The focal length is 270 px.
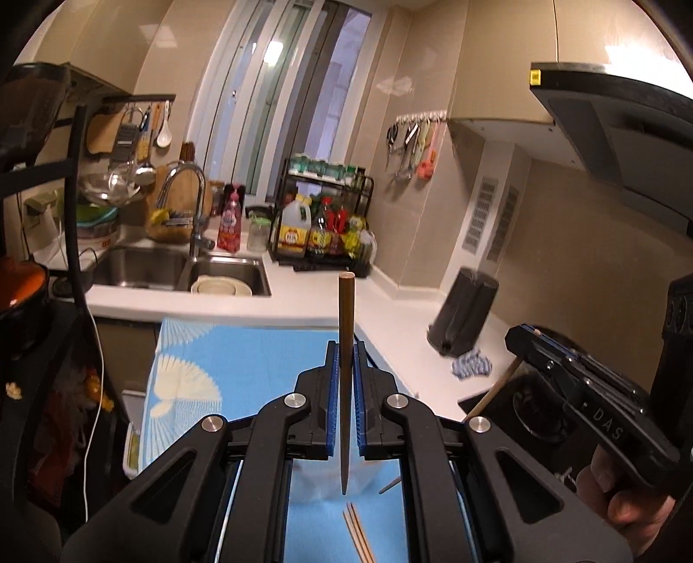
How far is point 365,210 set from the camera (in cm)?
120.7

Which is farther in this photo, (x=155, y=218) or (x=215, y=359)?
(x=155, y=218)

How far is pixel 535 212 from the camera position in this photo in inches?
31.64

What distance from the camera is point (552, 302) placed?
74.0 centimetres

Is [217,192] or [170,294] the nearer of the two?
[170,294]

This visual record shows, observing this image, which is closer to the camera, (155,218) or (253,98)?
(155,218)

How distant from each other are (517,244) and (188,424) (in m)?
1.155

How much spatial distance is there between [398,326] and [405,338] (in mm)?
63

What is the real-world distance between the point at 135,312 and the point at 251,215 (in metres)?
0.711

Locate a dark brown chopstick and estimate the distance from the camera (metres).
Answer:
[347, 312], 0.105 metres

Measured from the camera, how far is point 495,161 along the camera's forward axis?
0.811 metres

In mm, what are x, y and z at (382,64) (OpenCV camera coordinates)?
(179, -1085, 995)

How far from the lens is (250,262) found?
102.7 cm

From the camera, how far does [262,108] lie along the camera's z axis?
1006 mm

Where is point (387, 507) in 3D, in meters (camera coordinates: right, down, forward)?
(0.067, 0.375, 0.320)

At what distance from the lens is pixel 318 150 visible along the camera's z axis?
1.188 m

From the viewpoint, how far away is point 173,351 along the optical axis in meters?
0.502

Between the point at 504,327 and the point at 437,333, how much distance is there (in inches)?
15.20

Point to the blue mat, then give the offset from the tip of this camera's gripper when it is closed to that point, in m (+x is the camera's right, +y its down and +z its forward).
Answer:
[243,360], offset (-0.238, 0.145, 0.432)

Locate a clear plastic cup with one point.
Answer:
[321, 481]
